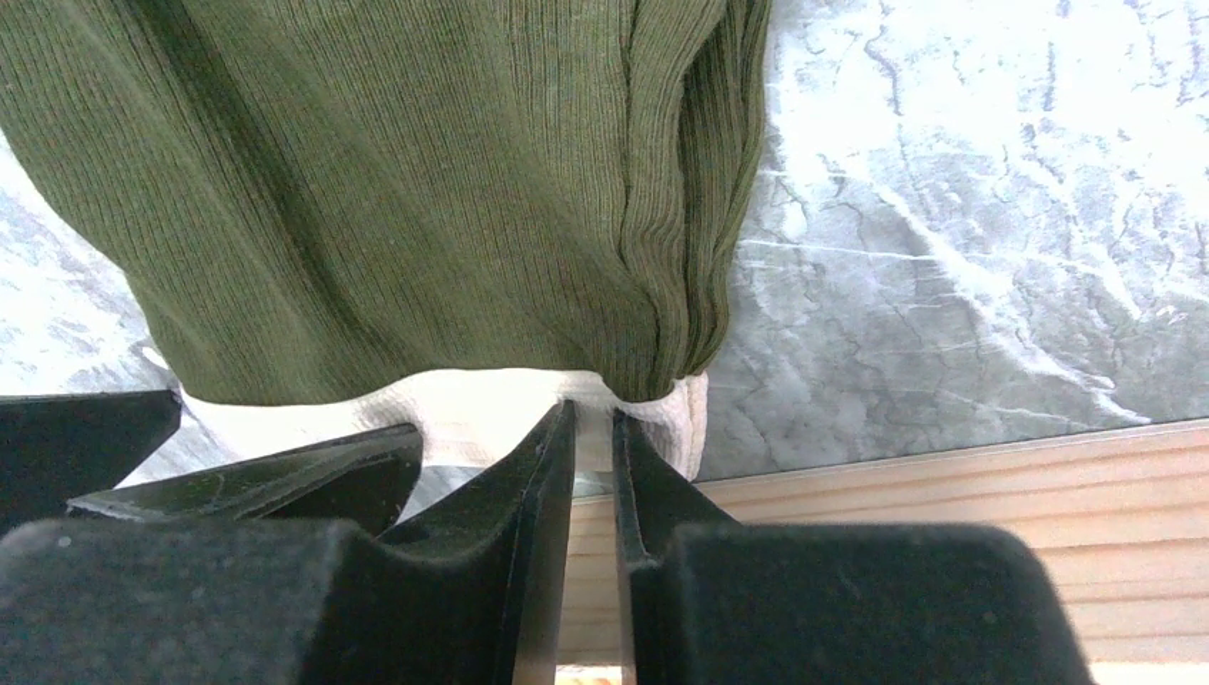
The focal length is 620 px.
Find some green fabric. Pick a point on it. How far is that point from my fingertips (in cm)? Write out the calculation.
Where the fingertips would meet: pixel (591, 417), depth ≈ 14.9 cm
Green fabric: pixel (397, 189), depth ≈ 11.4 cm
Forward = object depth - fingertip depth = 11.4 - 14.9 = -3.5 cm
Right of the fingertips ≈ -3.5 cm
Down from the fingertips ≈ -4.6 cm
Distance = √(forward² + right² + down²) = √((-3.5)² + (-3.5)² + (-4.6)²) = 6.8 cm
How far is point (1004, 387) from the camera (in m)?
0.128
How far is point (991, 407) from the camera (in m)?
0.132
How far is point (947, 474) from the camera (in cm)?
13.6
